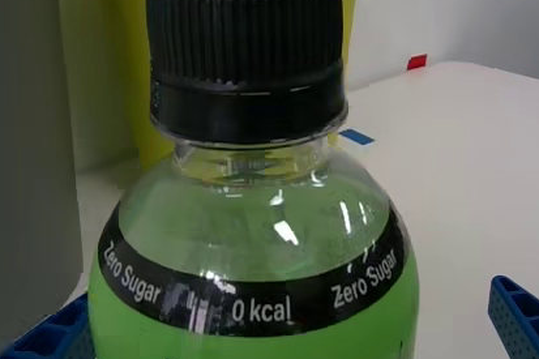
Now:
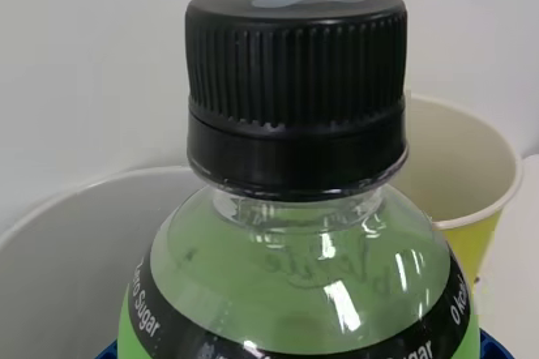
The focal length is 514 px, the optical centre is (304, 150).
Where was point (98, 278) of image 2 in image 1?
out of view
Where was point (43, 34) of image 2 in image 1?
out of view
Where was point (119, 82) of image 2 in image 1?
out of view
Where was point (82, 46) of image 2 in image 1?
out of view
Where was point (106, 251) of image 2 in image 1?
out of view
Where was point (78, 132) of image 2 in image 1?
out of view
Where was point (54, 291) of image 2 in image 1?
out of view
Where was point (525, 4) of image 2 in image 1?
out of view
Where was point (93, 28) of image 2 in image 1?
out of view
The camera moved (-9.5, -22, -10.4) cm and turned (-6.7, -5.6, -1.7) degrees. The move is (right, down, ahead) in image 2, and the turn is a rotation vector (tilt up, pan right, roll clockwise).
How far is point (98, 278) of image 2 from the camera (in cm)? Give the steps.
Same point in image 1: out of view, so can't triangulate
Depth ≈ 41.0 cm
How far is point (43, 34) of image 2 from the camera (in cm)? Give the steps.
Same point in image 1: out of view, so can't triangulate
Depth ≈ 33.4 cm
